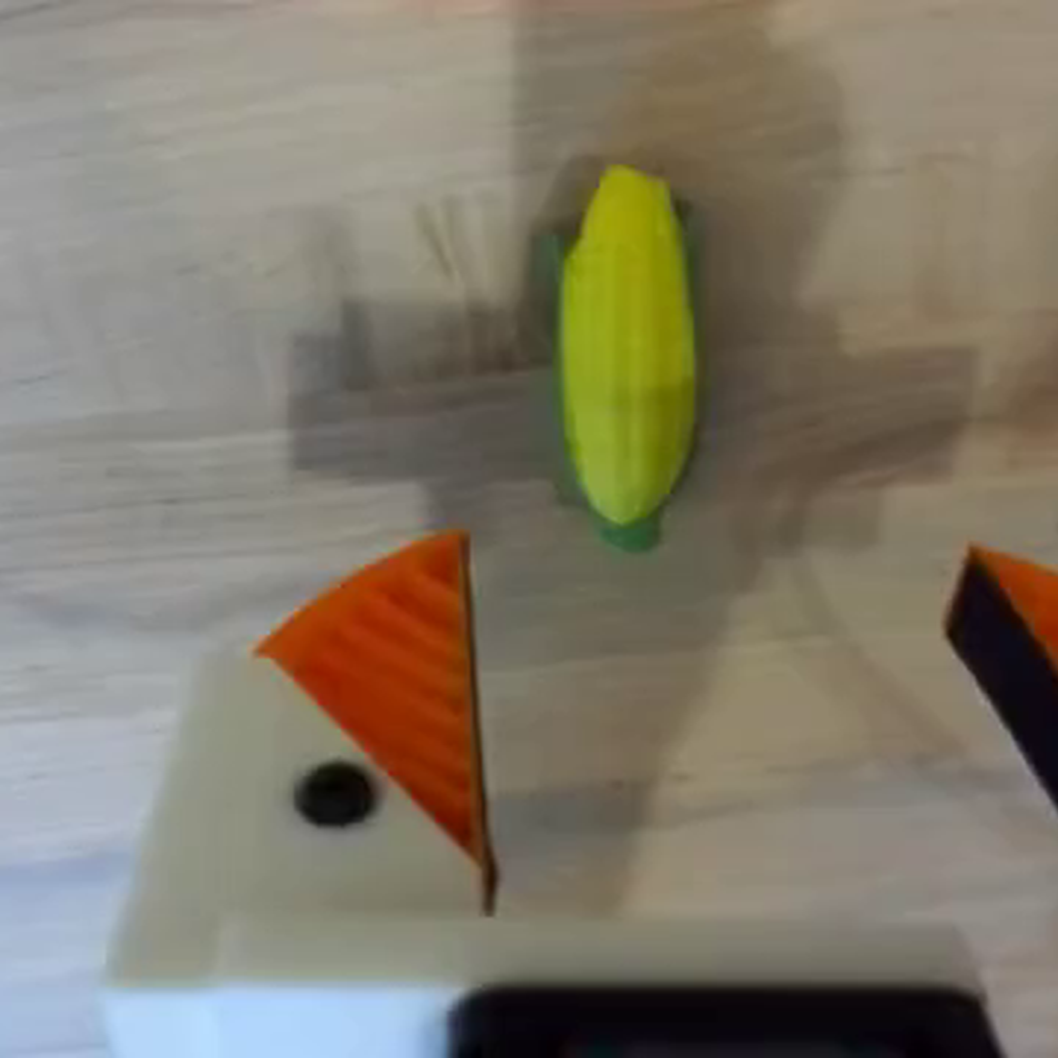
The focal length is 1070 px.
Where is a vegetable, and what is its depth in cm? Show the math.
Pixel: (627, 348)
Edge pixels: (625, 166), (625, 548)
Apparent size = 548 − 166 = 382 px
Actual size ≈ 9.3 cm
Depth = focal length × actual size / apparent size = 1070 × 9.3 / 382 = 26.0 cm
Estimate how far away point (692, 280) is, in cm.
27.5
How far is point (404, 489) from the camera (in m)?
0.29
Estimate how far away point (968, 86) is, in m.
0.26
